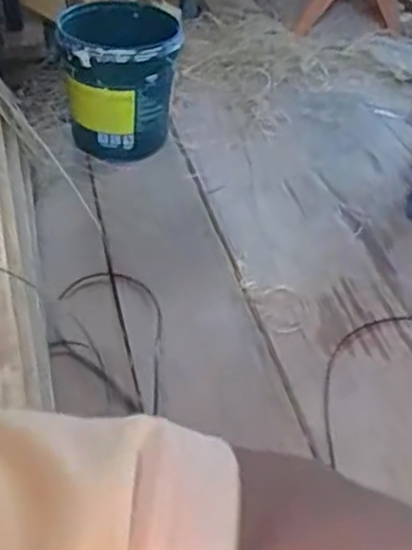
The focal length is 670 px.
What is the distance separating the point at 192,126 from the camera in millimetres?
1848

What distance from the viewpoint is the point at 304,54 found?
2124 mm

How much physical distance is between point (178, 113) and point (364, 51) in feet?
2.460

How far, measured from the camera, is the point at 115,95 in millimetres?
1566

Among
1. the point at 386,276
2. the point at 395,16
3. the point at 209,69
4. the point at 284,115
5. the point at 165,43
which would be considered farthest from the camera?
the point at 395,16

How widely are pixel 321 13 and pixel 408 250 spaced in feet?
4.062

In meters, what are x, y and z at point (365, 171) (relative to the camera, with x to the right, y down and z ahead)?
(0.421, -0.274, 1.755)

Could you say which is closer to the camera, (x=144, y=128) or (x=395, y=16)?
(x=144, y=128)

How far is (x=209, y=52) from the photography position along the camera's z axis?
2.214 metres

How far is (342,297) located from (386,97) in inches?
33.90

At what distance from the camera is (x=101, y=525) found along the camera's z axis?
0.145 meters

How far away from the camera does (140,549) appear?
14.5cm

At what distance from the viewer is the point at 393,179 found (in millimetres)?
1719

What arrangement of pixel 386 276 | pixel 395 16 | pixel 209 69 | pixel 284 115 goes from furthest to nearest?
pixel 395 16 → pixel 209 69 → pixel 284 115 → pixel 386 276

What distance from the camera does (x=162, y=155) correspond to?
5.735 ft

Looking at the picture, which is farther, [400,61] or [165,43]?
[400,61]

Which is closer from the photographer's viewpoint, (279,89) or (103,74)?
(103,74)

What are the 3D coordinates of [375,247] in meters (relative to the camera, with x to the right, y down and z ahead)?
(0.385, -0.063, 1.518)

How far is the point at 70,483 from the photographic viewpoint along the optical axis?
0.492 feet

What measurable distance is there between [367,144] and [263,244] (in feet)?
1.548

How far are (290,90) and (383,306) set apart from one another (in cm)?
87.3

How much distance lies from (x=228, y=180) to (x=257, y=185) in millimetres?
77

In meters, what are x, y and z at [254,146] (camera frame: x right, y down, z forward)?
(0.135, -0.359, 1.844)
